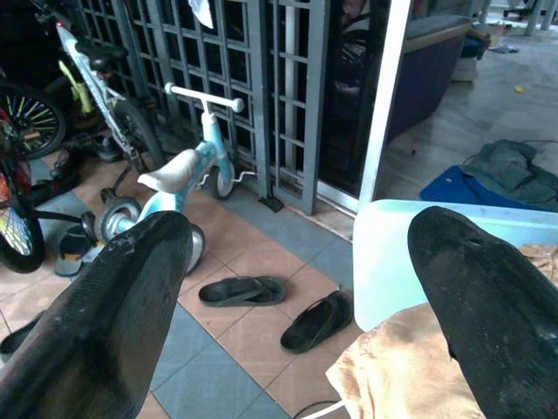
Query: Tell me how far into the scene the spot at pixel (377, 30) sits, measured from the camera. Answer in centimeters. Reply in plain English.
Result: The distance from the camera to the spot at pixel (377, 30) is 96.8 centimetres.
Query: Tell me how far into the scene the spot at pixel (99, 203) sits, measured from the camera. Answer in centimeters. Reply in plain English.
Result: The distance from the camera to the spot at pixel (99, 203) is 133.5 centimetres.
Query: Tell me how far into the scene the spot at pixel (154, 71) sits, measured from the camera. Answer in centimeters. Reply in plain English.
Result: The distance from the camera to the spot at pixel (154, 71) is 150.6 centimetres.
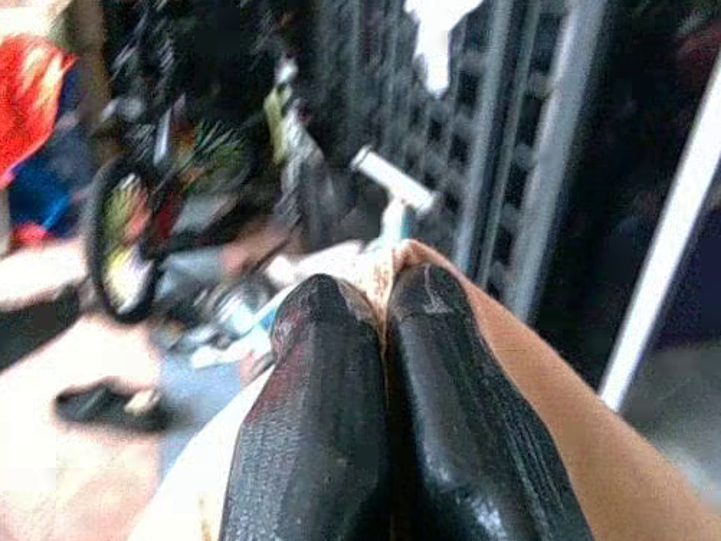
Query: Tell me how far into the scene the spot at pixel (123, 406) sits, measured from the camera. Answer in centimeters. Reply in plain English.
Result: The distance from the camera to the spot at pixel (123, 406) is 116.3 centimetres.
Query: Tell me how far into the scene the spot at pixel (651, 324) sits, measured from the camera. Answer in centimeters. Reply in plain English.
Result: The distance from the camera to the spot at pixel (651, 324) is 99.5 centimetres.
Query: Tell me how far into the scene the spot at pixel (112, 407) sits, measured from the camera. Answer in centimeters. Reply in plain English.
Result: The distance from the camera to the spot at pixel (112, 407) is 116.2 centimetres.
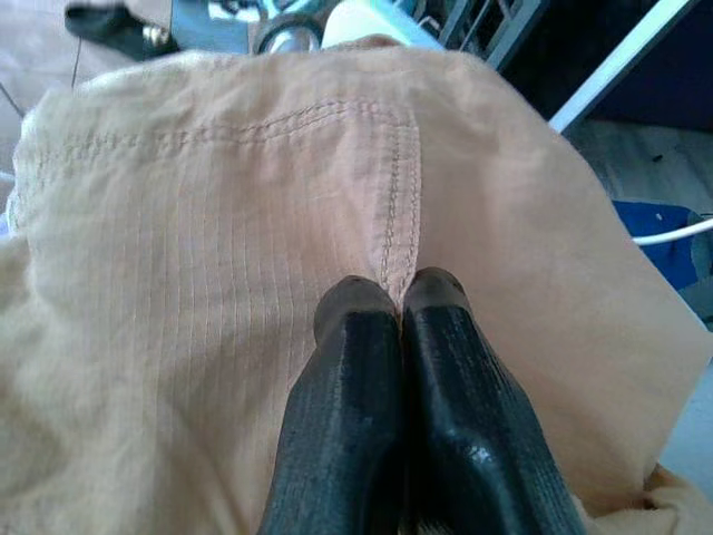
Query: Tell me how far into the scene the spot at pixel (126, 237) sits, measured from the camera. Answer in centimeters. Reply in plain English.
Result: The distance from the camera to the spot at pixel (126, 237) is 10.3 centimetres.
Query: Tell me how far into the scene the spot at pixel (55, 330) sits, measured from the camera. Answer in centimeters. Reply in plain English.
Result: The distance from the camera to the spot at pixel (55, 330) is 9.8 centimetres.
Query: Tell me how far into the scene the spot at pixel (129, 177) sits, measured from the camera. Answer in centimeters. Reply in plain English.
Result: The distance from the camera to the spot at pixel (129, 177) is 10.9 centimetres.
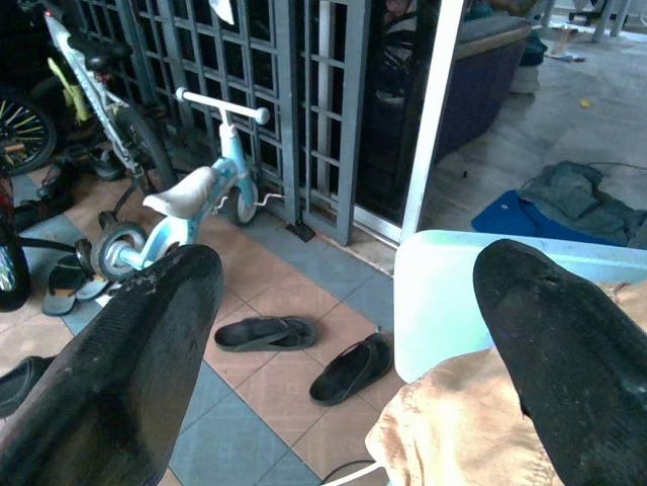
Query: Tell me how far into the scene the spot at pixel (400, 188) sits, measured from the camera. Answer in centimeters. Reply in plain English.
Result: The distance from the camera to the spot at pixel (400, 188) is 120.5 centimetres.
Query: Tell me how far into the scene the spot at pixel (243, 311) sits, measured from the camera. Answer in centimeters. Reply in plain English.
Result: The distance from the camera to the spot at pixel (243, 311) is 107.6 centimetres.
Query: Tell me how far into the scene the spot at pixel (263, 105) sits, measured from the camera. Answer in centimeters. Reply in plain English.
Result: The distance from the camera to the spot at pixel (263, 105) is 122.7 centimetres.
